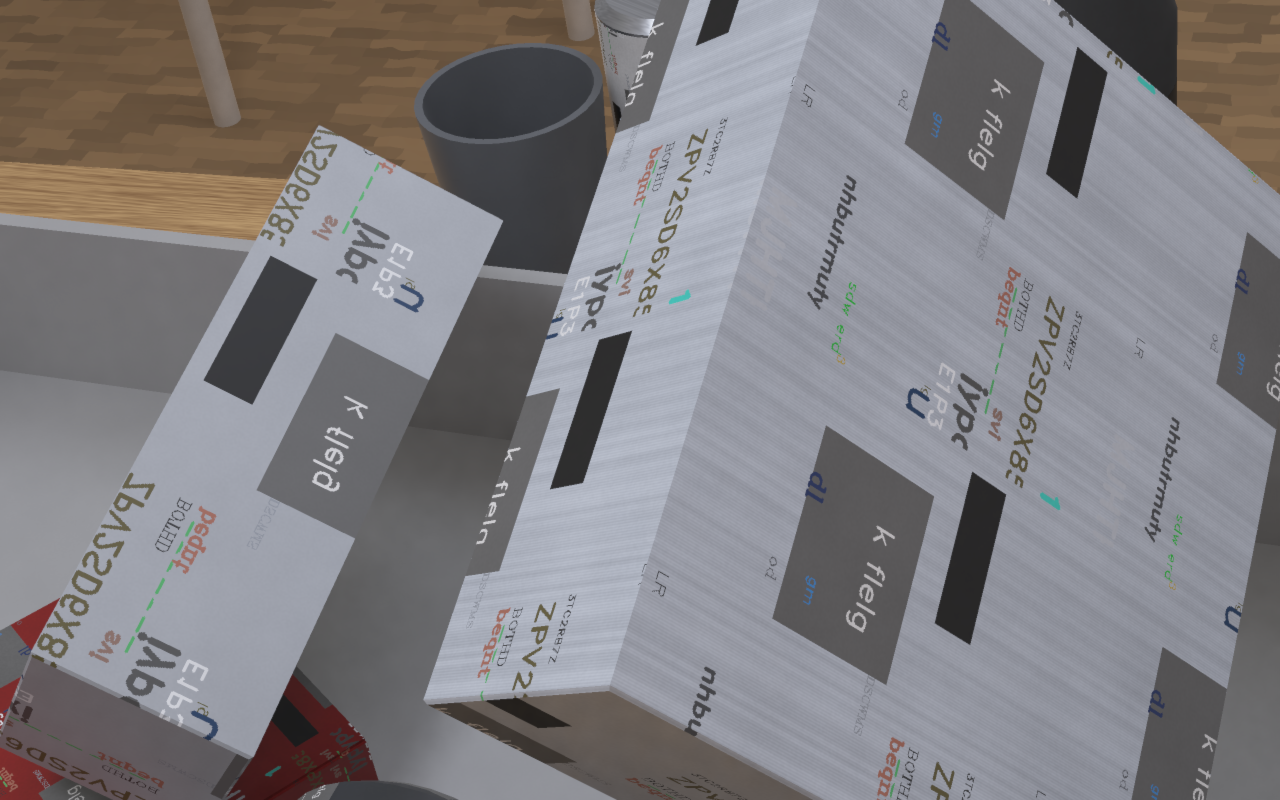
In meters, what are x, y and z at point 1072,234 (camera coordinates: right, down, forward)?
(0.100, -0.038, 0.522)

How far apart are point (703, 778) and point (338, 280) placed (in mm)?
255

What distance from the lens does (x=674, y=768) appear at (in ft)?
1.497

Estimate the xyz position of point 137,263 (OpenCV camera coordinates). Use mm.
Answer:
(-181, -49, 817)

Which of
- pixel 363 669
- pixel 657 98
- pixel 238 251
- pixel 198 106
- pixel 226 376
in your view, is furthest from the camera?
pixel 198 106

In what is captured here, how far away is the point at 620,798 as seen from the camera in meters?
0.492

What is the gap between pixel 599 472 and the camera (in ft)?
1.501

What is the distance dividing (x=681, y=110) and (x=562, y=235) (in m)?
0.293

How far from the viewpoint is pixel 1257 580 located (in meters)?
0.703

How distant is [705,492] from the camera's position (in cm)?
44.1

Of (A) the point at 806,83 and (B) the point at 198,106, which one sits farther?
(B) the point at 198,106

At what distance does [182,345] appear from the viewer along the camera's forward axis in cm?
83.7

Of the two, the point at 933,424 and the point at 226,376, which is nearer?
the point at 933,424

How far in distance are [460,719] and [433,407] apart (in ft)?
1.143

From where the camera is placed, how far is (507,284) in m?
0.760

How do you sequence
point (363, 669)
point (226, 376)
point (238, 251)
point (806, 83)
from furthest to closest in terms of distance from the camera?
point (238, 251), point (363, 669), point (226, 376), point (806, 83)

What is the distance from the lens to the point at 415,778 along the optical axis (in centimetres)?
68.6

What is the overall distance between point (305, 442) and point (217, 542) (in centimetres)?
4.1

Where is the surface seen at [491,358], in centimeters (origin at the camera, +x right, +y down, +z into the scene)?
(-5.1, -1.4, 78.4)

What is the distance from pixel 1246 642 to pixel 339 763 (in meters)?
0.273

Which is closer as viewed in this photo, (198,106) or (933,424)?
(933,424)

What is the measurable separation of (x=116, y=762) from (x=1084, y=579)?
0.893ft

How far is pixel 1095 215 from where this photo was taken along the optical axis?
1.734 ft
